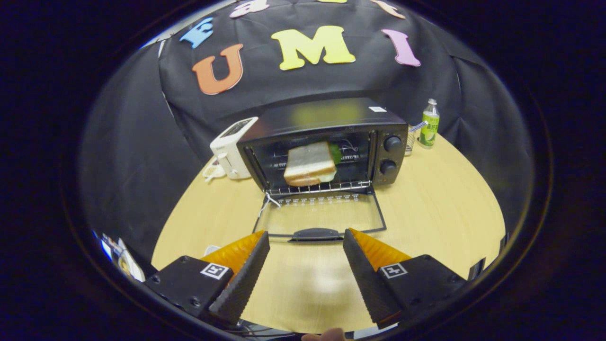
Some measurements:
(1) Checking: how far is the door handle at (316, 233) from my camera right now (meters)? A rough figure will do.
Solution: The depth of the door handle at (316, 233) is 0.27 m.
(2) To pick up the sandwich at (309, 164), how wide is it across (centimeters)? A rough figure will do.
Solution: The sandwich at (309, 164) has a width of 10 cm.
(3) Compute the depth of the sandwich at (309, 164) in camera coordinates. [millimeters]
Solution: Seen from the camera, the sandwich at (309, 164) lies at a depth of 292 mm.
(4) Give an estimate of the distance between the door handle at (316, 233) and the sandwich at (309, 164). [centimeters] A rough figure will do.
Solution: distance from the door handle at (316, 233) to the sandwich at (309, 164) is roughly 15 cm
